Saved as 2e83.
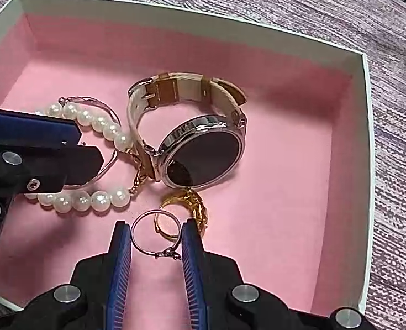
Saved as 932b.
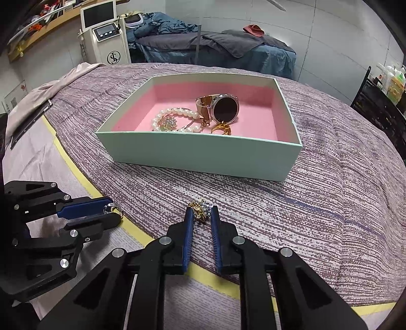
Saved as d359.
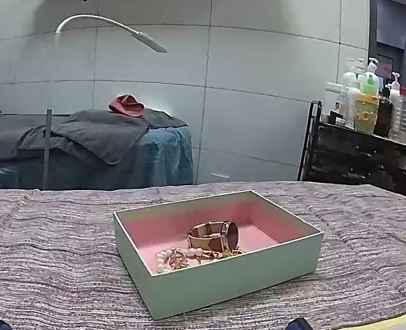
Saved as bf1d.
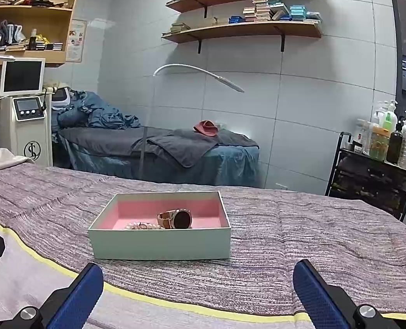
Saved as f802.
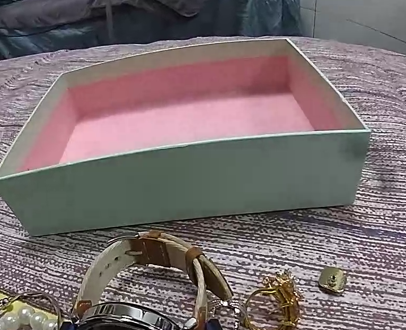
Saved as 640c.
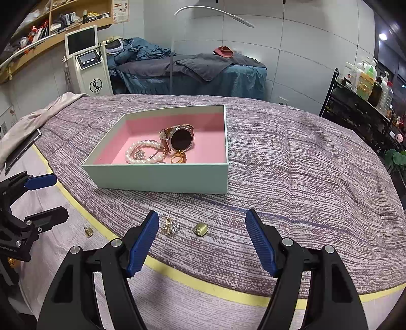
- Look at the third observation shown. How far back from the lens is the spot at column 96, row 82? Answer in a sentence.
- The range from the camera to the spot at column 96, row 82 is 1.690m.
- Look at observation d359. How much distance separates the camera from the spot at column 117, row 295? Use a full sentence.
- The distance between the camera and the spot at column 117, row 295 comes out to 0.306m.
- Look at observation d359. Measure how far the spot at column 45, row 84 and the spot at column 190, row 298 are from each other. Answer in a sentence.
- The real-world distance between the spot at column 45, row 84 and the spot at column 190, row 298 is approximately 1.826m.
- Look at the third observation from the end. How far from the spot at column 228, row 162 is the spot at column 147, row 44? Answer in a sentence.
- The real-world distance between the spot at column 147, row 44 and the spot at column 228, row 162 is approximately 1.712m.
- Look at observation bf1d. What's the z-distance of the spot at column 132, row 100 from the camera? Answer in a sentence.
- The estimated depth of the spot at column 132, row 100 from the camera is 2.339m.
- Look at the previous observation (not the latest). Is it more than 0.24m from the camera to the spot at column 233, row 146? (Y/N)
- N
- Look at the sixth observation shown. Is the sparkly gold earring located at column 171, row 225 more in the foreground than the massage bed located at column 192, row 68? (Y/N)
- Y
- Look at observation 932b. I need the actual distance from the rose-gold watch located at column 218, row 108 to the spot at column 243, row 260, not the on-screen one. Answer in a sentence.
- Going straight from the rose-gold watch located at column 218, row 108 to the spot at column 243, row 260 covers 0.163m.
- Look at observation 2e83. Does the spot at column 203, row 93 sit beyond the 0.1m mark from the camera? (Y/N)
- Y
